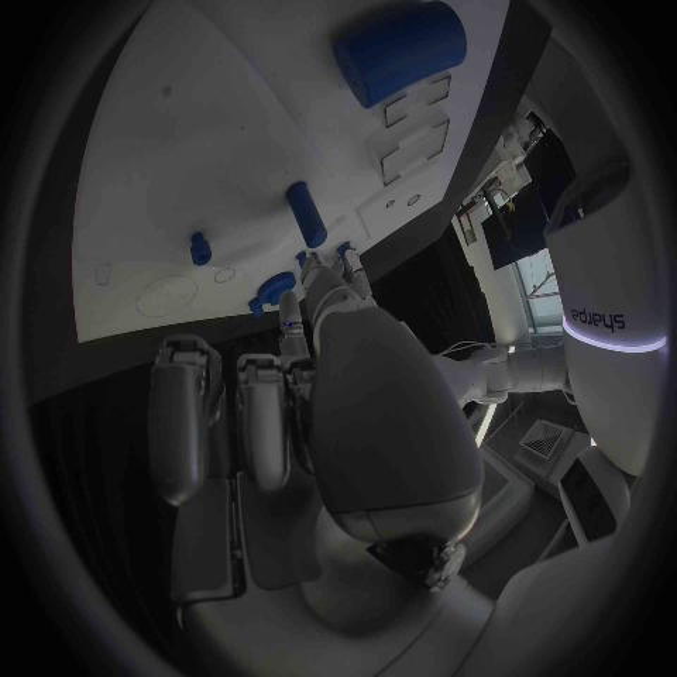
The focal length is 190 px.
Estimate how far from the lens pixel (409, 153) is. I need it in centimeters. 12.3 cm
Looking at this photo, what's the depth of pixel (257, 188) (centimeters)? 9.9 cm
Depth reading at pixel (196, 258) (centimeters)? 9.6 cm
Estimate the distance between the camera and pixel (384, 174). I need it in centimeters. 13.4 cm
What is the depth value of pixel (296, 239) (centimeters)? 19.8 cm
